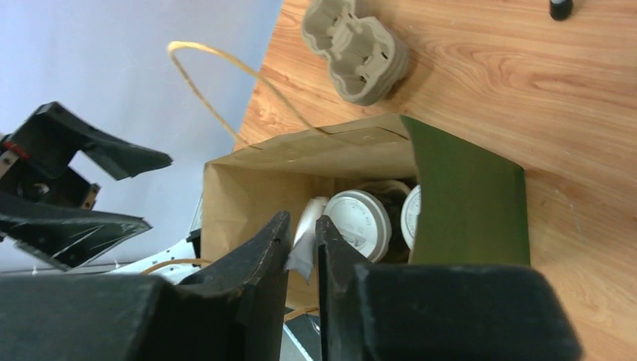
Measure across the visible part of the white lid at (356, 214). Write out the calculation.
Actual span ≈ 7.9 cm
Opposite edges: (336, 194), (387, 245)
Apparent span = √((387 - 336)² + (245 - 194)²) = 72 px
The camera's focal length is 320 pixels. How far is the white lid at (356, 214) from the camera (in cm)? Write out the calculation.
Distance from the camera = focal length · actual span / apparent span = 320 · 7.9 / 72 = 35.1 cm
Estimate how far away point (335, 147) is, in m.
0.249
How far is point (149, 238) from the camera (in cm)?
85.9
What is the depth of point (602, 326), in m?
0.300
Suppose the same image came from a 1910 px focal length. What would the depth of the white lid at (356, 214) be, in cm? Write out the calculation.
Distance from the camera = focal length · actual span / apparent span = 1910 · 7.9 / 72 = 209.6 cm
